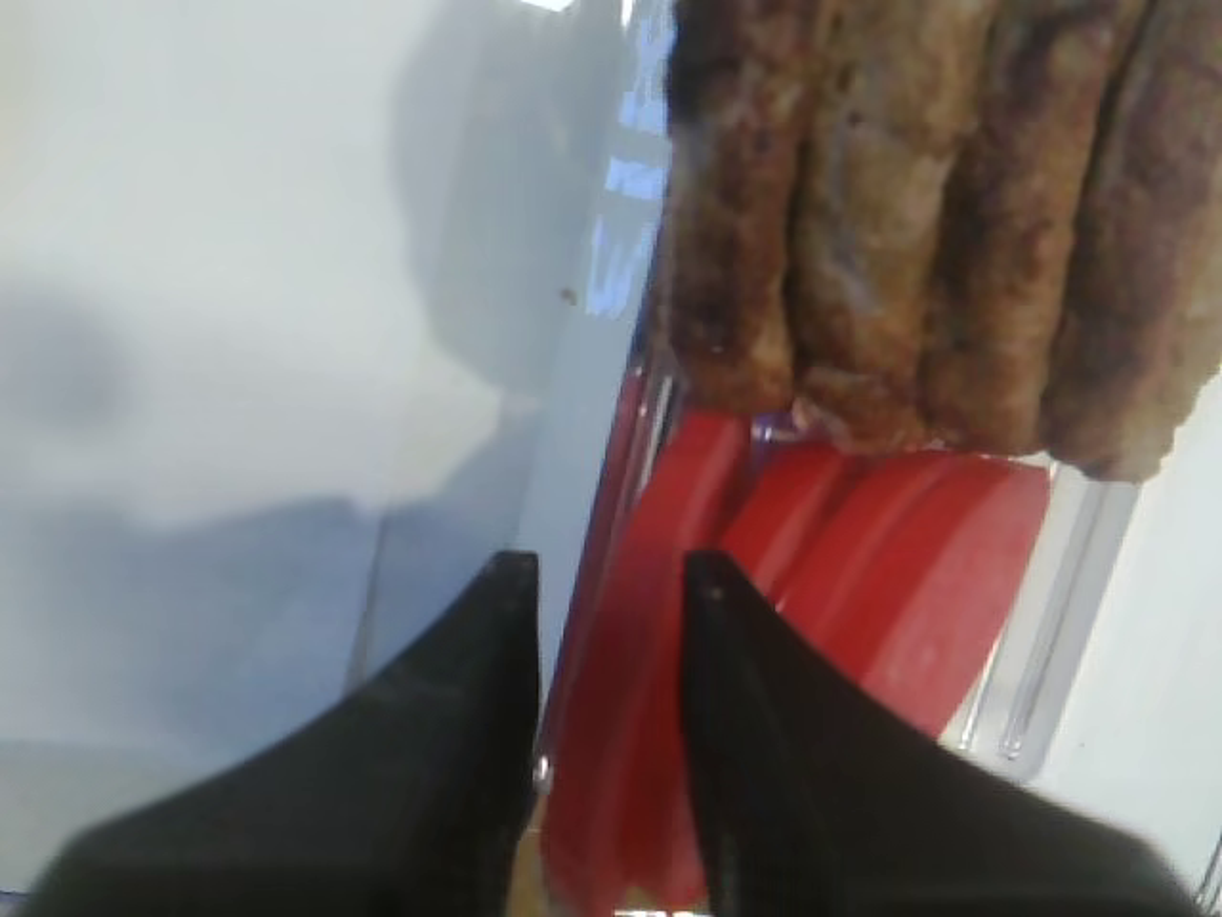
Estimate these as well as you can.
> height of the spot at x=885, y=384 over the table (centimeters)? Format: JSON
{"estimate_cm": 6.0}
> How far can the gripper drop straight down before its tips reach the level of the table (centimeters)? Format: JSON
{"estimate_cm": 6.2}
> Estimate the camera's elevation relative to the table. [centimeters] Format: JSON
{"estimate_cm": 17.3}
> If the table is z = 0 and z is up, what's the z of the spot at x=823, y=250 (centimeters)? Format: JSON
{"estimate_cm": 6.9}
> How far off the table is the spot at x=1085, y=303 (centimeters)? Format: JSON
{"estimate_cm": 5.8}
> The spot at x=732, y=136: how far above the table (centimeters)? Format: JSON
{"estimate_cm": 7.7}
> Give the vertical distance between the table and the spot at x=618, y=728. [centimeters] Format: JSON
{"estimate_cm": 6.2}
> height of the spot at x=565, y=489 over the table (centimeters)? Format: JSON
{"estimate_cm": 0.0}
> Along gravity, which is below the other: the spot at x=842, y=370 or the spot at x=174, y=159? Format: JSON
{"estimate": "spot at x=174, y=159"}
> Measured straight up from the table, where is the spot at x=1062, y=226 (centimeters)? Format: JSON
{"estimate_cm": 6.8}
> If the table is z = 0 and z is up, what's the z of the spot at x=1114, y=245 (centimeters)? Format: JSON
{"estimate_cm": 6.2}
